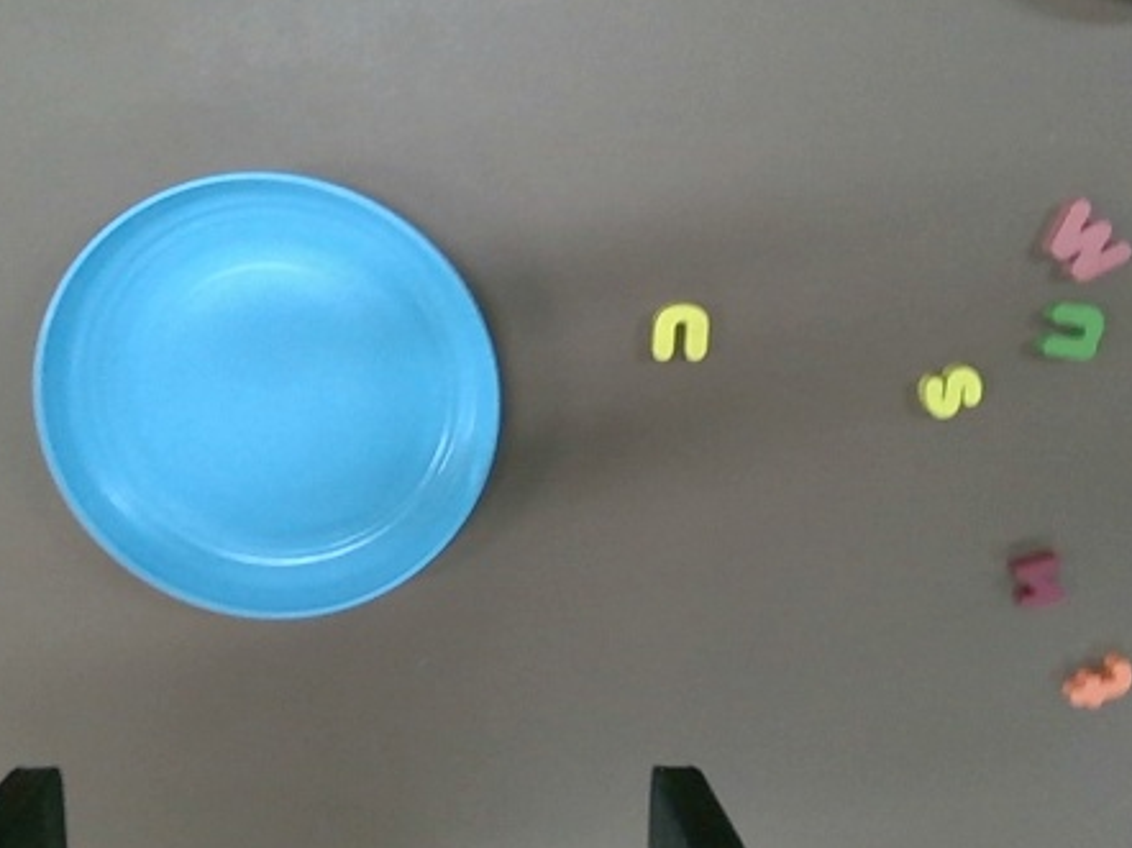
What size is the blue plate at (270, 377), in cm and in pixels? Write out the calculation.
Physical size ≈ 19.7 cm
Opposite edges: (37, 395), (498, 395)
Apparent size = 498 − 37 = 461 px
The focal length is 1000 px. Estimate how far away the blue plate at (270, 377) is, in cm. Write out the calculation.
Distance from the camera = focal length × physical size / apparent size = 1000 × 19.7 / 461 = 42.7 cm
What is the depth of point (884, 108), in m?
0.41
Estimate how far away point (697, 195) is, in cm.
42.2
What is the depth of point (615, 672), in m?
0.49
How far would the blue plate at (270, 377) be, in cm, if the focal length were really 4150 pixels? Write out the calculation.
Distance from the camera = focal length × physical size / apparent size = 4150 × 19.7 / 461 = 177.3 cm
